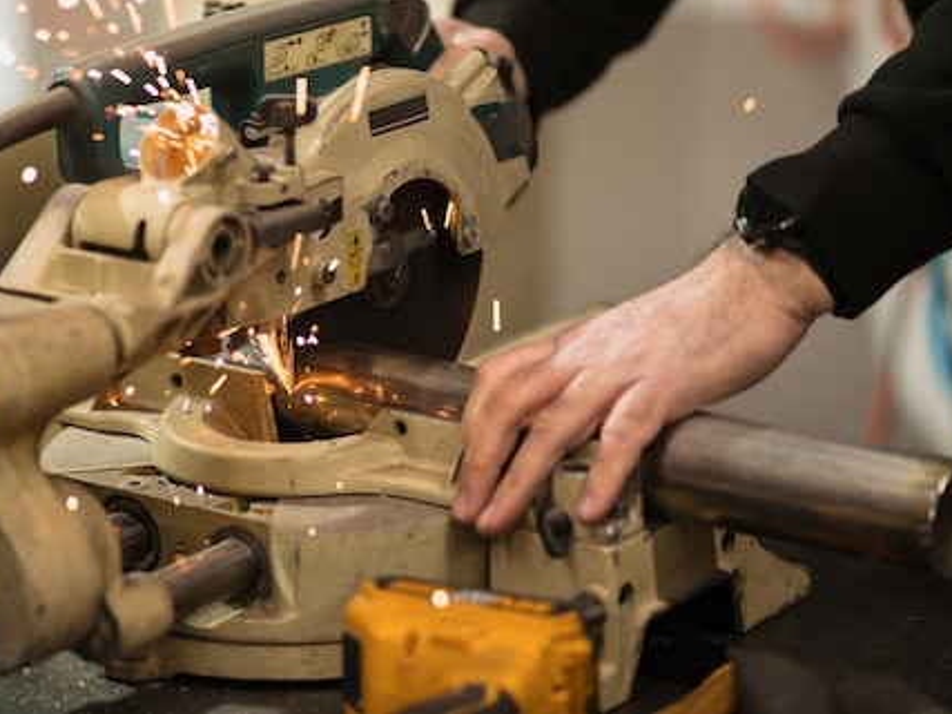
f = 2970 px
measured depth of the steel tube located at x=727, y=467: 1.36 m
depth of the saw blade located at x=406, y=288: 1.56 m
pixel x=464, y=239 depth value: 1.56 m
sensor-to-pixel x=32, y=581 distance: 1.28 m
